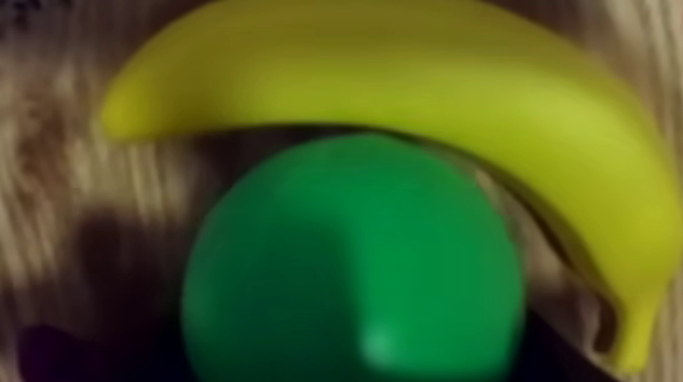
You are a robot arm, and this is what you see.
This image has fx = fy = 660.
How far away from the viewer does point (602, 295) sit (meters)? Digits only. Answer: 0.167
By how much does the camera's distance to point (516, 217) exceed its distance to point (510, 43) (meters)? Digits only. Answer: 0.044
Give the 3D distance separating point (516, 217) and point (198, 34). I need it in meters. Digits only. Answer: 0.098
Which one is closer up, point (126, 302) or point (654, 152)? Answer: point (654, 152)
